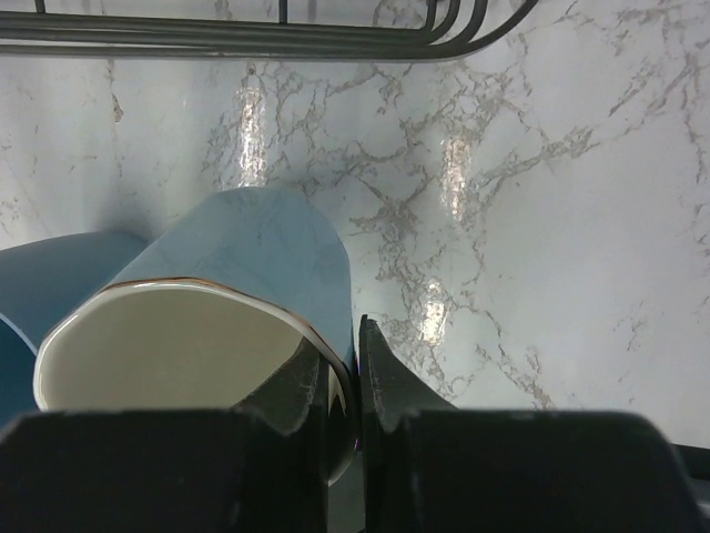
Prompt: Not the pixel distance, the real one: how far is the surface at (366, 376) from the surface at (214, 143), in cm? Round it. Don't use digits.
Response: Seventeen centimetres.

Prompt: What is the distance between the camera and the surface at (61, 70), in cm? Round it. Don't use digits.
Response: Twenty-two centimetres.

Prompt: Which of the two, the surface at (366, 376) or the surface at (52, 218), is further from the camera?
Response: The surface at (52, 218).

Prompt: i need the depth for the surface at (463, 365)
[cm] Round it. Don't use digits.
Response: Twenty-five centimetres.

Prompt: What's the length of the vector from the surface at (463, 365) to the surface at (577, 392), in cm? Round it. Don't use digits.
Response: Seven centimetres.

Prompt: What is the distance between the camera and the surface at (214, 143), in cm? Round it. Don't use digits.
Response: Twenty-two centimetres.

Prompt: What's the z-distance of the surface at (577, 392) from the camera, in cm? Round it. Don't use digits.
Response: Twenty-four centimetres.

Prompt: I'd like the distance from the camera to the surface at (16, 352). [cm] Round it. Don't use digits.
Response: Twenty-one centimetres.

